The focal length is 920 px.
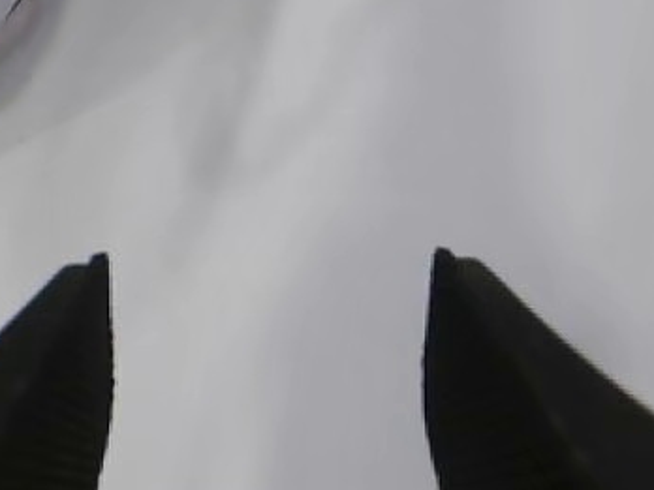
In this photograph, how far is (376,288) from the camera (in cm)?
40.1

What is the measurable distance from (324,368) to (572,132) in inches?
5.79

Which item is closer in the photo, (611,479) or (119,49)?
(611,479)

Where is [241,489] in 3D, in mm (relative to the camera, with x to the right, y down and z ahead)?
(-36, 101, 402)

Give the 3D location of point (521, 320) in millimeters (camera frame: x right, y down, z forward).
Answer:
(21, 8, 102)

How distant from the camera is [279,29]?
0.40 meters

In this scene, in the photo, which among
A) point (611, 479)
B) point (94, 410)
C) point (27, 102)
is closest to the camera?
point (611, 479)

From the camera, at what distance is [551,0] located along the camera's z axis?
1.311 feet

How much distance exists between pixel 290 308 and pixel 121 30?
0.14m

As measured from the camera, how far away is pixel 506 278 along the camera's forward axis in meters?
0.40

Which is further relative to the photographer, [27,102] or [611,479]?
[27,102]

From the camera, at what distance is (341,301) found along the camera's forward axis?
40.1 centimetres

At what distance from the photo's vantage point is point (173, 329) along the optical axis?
399mm

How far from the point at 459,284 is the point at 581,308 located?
12.17 inches

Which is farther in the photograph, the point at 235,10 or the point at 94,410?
the point at 235,10

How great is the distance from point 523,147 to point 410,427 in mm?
128

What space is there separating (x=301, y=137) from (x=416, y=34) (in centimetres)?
6.8

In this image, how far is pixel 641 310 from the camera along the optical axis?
40.5 centimetres

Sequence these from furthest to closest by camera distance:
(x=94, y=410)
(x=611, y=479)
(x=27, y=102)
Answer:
(x=27, y=102)
(x=94, y=410)
(x=611, y=479)

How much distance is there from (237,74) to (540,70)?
13.2cm

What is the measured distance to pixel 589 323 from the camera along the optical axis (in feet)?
1.33

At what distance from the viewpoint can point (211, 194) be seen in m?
0.40

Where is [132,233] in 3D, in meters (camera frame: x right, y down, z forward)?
(-0.084, -0.005, 0.397)
